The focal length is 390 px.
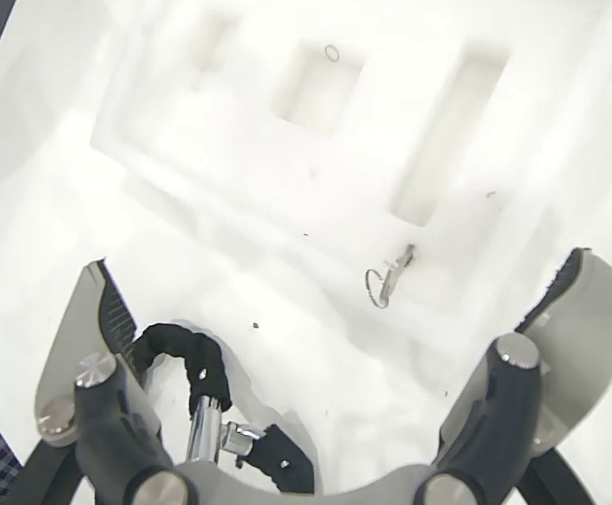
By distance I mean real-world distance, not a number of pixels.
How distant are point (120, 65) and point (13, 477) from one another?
61.2 cm

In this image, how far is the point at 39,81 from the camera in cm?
39.9

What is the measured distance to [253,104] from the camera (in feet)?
0.817

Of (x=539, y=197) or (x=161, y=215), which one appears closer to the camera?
(x=539, y=197)

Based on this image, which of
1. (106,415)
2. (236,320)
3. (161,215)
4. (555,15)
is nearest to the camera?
(106,415)

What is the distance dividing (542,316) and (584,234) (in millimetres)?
156

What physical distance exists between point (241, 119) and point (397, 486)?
23.5cm

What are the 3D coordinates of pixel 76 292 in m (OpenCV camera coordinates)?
(-0.061, 0.010, 0.104)

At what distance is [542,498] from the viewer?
0.078 m

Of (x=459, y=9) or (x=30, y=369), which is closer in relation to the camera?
(x=459, y=9)

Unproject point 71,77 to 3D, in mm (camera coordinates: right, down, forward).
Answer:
(-233, -174, 376)

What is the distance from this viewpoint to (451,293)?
0.624 feet

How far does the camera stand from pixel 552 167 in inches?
6.83

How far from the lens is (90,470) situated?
0.069 m

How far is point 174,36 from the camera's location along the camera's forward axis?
277 millimetres

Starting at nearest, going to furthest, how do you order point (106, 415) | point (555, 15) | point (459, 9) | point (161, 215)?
1. point (106, 415)
2. point (555, 15)
3. point (459, 9)
4. point (161, 215)

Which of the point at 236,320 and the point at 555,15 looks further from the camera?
the point at 236,320

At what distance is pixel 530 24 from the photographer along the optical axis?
0.587 feet

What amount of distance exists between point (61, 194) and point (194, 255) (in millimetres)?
175

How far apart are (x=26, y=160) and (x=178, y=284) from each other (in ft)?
0.802

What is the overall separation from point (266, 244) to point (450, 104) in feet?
0.436

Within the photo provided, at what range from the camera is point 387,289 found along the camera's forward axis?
0.203 meters

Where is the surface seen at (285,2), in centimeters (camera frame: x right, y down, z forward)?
(-1.4, -16.1, 23.9)
